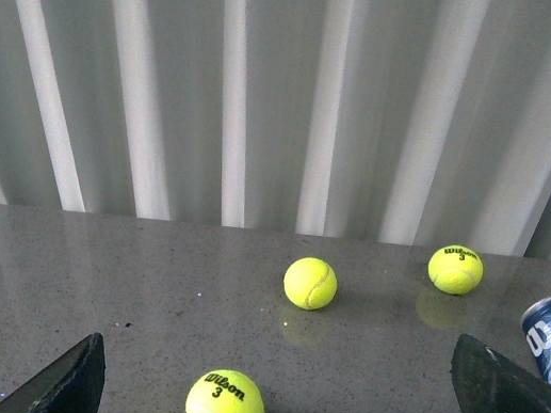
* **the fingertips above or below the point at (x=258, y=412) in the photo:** above
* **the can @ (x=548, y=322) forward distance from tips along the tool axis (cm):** 24.7
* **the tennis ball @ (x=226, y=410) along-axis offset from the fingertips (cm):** 16.0
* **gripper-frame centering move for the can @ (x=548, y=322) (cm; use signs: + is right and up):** [29.5, -18.6]
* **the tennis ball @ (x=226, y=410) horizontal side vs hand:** left
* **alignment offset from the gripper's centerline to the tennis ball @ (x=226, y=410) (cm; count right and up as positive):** [-1.6, -20.5]
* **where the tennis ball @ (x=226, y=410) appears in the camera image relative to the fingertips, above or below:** below
